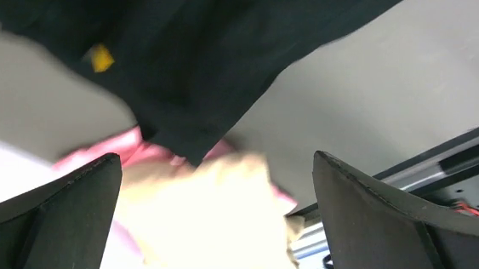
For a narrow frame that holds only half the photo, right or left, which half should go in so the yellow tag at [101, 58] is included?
Left

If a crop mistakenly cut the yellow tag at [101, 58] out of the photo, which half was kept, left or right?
Right

